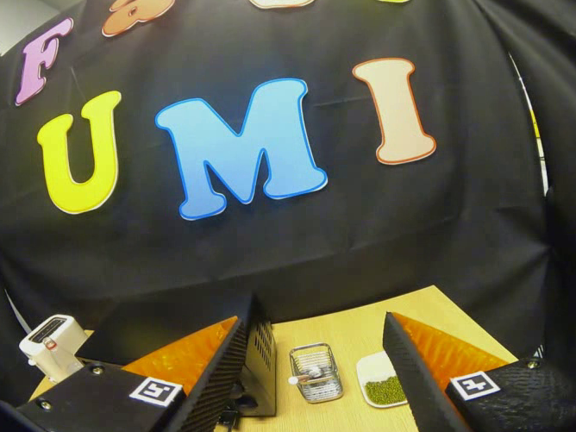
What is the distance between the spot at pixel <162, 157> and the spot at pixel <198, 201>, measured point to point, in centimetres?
14.8

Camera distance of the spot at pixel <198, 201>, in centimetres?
62.0

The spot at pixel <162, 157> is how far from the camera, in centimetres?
58.9

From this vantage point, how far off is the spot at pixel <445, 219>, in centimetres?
64.7

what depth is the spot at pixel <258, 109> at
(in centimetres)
58.4

